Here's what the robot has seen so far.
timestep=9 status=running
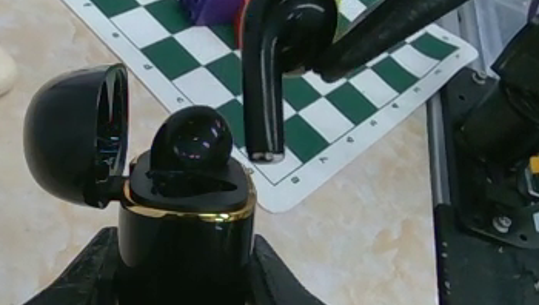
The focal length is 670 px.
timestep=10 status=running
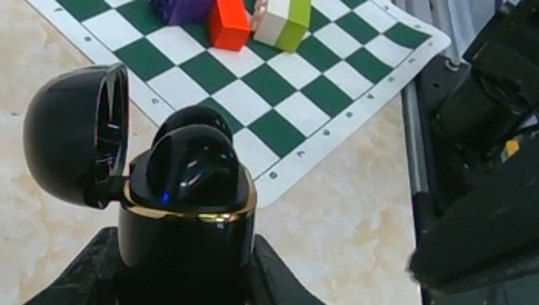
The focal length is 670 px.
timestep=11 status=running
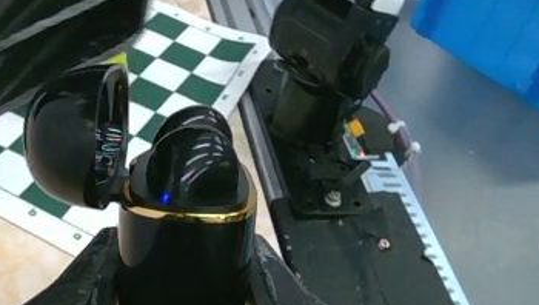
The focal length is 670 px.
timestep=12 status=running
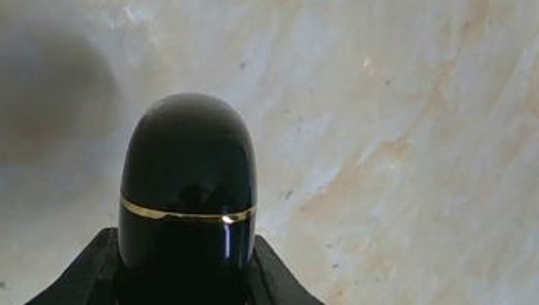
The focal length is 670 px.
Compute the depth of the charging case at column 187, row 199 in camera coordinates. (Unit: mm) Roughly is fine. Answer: 102
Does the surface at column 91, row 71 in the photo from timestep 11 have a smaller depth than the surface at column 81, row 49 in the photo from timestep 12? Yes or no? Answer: yes
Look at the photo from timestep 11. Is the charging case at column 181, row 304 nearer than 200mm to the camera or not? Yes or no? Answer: yes
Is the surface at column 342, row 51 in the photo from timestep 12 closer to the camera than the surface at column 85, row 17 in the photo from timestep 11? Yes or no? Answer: no
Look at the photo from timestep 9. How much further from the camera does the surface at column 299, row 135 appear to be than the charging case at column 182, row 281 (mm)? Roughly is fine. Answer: 421
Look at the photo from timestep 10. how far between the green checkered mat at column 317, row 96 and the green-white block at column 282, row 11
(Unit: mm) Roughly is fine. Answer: 77
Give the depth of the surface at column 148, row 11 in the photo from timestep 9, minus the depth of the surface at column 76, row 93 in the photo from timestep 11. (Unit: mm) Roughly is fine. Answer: 439
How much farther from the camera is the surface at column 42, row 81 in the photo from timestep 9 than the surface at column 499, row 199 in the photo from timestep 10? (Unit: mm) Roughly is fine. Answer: 325
